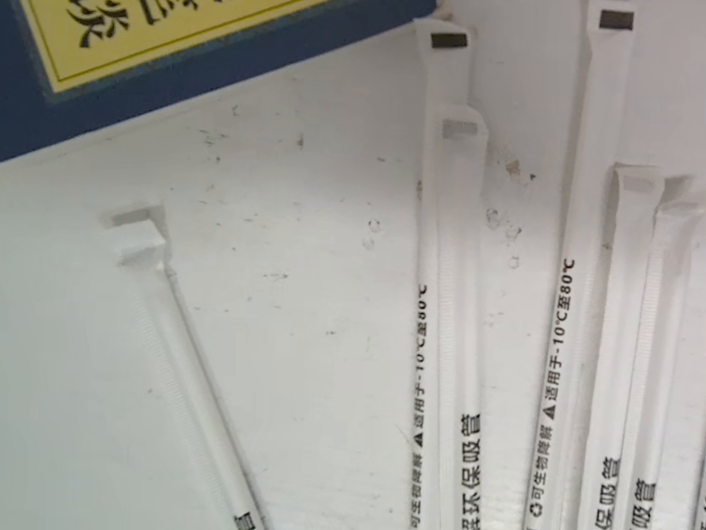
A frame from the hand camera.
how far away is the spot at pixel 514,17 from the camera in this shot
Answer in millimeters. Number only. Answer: 173
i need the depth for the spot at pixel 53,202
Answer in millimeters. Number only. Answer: 206
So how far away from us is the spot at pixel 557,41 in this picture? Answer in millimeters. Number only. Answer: 171
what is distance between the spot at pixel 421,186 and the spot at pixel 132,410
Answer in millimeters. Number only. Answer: 104
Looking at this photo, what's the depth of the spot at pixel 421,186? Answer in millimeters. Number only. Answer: 183
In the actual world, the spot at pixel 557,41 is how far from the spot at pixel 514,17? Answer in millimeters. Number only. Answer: 14
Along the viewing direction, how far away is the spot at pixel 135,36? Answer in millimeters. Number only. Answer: 185
